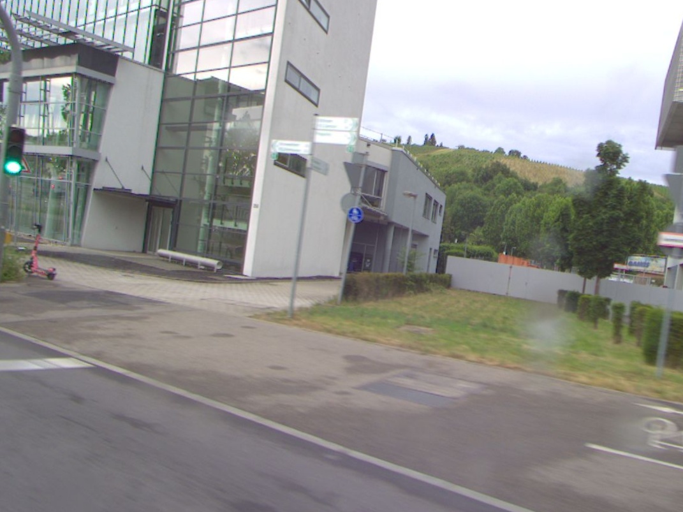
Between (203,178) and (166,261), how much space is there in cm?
693

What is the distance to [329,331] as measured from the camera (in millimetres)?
11624

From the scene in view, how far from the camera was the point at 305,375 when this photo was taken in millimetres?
8153

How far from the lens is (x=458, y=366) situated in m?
9.47

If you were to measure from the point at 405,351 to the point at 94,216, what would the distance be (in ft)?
82.3

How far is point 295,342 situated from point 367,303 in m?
8.43

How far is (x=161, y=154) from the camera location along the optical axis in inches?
1326

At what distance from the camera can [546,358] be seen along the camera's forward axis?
35.3 ft

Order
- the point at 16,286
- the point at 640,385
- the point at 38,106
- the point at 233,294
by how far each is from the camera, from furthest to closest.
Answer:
the point at 38,106
the point at 233,294
the point at 16,286
the point at 640,385

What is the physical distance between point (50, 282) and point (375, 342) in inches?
344

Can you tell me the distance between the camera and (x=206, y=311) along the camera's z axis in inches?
518

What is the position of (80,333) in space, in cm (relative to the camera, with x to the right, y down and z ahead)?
(-377, 111, 982)

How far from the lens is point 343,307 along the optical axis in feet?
54.0

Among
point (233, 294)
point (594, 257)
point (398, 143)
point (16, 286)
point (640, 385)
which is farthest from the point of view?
point (398, 143)

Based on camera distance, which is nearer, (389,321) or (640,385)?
(640,385)

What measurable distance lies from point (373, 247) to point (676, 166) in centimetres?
4140

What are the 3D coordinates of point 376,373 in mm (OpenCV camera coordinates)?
(485, 1544, 8511)

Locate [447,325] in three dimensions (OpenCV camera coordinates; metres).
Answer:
(2.60, 1.63, 15.11)

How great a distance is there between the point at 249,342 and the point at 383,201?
3530cm

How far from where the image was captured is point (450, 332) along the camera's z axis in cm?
1375

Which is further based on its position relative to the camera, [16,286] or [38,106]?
[38,106]

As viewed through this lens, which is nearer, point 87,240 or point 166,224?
point 87,240

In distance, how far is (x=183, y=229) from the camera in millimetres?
34958
